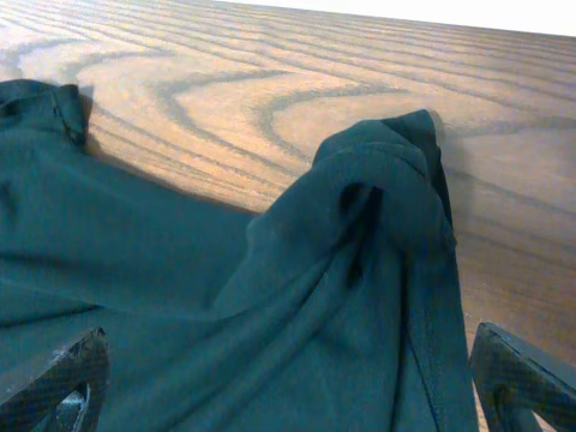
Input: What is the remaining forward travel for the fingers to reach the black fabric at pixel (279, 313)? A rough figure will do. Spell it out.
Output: eleven centimetres
